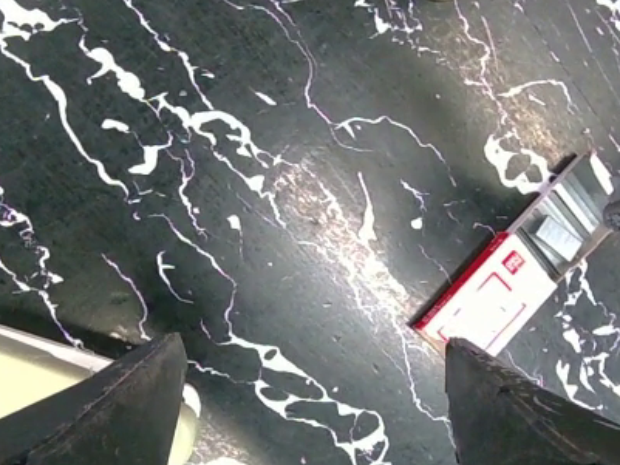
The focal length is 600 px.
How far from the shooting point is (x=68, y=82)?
10.65 inches

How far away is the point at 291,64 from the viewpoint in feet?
0.95

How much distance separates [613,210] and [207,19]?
0.20 metres

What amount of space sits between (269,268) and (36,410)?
19.7cm

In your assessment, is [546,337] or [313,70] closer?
[313,70]

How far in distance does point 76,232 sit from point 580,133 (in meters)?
0.26

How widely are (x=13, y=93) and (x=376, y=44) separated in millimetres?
167

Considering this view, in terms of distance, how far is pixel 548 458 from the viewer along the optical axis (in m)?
0.08

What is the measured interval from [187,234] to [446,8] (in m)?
0.17

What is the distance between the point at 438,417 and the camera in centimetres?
30.8

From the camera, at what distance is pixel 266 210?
28.9cm

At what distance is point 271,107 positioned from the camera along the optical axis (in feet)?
0.95

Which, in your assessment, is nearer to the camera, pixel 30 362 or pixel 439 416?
pixel 30 362

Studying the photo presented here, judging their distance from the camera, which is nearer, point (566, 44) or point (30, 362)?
point (30, 362)

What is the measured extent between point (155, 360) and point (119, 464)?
0.087ft

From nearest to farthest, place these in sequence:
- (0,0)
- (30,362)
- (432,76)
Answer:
(30,362)
(0,0)
(432,76)

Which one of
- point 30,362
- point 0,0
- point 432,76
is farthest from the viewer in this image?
point 432,76

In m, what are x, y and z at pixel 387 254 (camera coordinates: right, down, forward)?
(0.039, 0.011, 0.301)

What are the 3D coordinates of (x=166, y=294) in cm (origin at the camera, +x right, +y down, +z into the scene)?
(-6.7, 2.9, 28.0)

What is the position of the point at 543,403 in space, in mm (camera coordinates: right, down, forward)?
(39, 29, 98)

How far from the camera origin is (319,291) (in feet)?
0.97

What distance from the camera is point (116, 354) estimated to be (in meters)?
0.28

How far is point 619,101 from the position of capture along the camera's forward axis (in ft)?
1.07
